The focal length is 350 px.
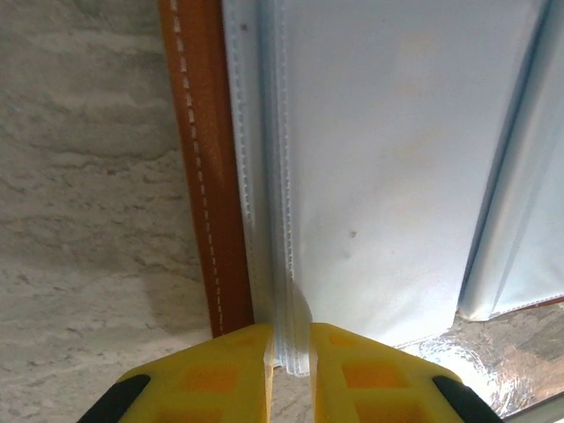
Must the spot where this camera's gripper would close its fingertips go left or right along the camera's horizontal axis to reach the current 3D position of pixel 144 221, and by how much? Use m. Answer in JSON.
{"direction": "left", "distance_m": 0.034}

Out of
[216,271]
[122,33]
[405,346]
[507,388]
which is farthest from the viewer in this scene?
[507,388]

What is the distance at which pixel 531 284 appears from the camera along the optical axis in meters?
0.127

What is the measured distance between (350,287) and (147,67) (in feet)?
0.237

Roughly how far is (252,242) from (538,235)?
9.8 cm

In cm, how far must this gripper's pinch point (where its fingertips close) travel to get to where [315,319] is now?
0.9

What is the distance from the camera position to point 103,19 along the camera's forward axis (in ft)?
0.194

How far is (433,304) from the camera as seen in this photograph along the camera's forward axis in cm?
11.3

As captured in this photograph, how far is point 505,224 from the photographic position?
107 millimetres

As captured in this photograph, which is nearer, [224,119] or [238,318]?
[224,119]

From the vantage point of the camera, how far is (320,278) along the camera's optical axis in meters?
0.091

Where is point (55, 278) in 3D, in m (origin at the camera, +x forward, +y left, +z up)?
(0.078, 0.053, -0.015)

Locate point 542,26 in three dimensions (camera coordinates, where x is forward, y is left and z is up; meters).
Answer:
(0.084, -0.063, 0.045)

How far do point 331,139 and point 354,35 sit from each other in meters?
0.021

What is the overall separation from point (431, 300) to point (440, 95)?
0.211 feet

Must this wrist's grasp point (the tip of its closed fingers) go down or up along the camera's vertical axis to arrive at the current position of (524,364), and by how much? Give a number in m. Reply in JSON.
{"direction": "down", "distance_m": 0.041}

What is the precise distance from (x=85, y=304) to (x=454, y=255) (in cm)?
10.4

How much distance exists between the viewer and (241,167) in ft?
0.247

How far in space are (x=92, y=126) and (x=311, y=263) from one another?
0.057 m

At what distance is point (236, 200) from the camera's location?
0.079 metres

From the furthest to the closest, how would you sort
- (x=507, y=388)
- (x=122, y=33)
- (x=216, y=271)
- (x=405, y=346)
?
(x=507, y=388), (x=405, y=346), (x=216, y=271), (x=122, y=33)

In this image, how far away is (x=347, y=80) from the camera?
7.4 cm

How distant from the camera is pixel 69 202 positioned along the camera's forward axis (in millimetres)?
71

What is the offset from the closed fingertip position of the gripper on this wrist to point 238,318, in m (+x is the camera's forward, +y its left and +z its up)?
(-0.001, 0.014, 0.007)

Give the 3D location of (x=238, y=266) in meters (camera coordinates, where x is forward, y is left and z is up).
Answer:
(0.085, 0.012, -0.013)

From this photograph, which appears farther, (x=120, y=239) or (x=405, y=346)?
(x=405, y=346)

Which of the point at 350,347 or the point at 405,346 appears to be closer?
the point at 350,347
